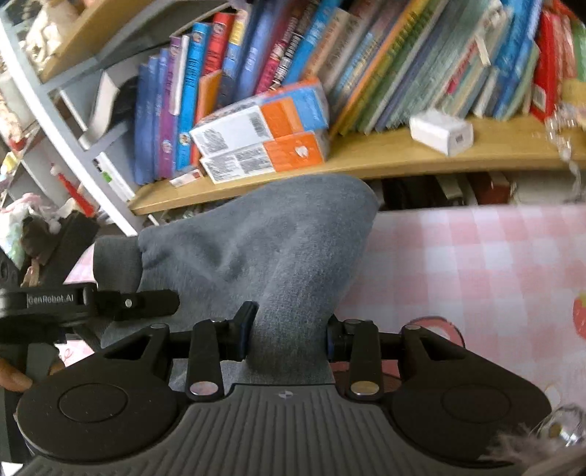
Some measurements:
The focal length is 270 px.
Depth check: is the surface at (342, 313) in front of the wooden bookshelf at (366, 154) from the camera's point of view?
yep
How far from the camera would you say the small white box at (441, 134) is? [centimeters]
19.7 cm
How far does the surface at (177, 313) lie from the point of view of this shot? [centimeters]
16.3 cm
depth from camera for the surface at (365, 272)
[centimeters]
21.3 cm
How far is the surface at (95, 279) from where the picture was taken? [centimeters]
19.0 cm
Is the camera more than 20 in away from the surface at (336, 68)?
nope
